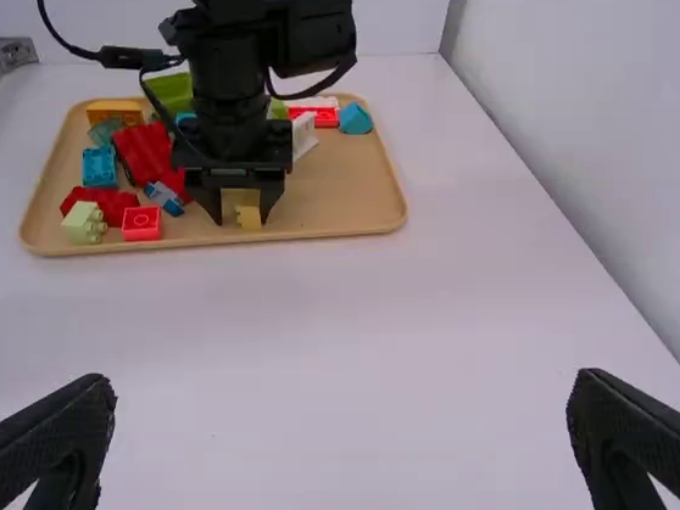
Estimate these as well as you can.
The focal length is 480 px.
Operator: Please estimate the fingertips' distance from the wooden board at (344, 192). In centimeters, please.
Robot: 44
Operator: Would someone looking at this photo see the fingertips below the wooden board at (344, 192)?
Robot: yes
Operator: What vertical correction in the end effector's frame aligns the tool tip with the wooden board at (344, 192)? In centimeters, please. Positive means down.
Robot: 13
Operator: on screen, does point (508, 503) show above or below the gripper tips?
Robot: below
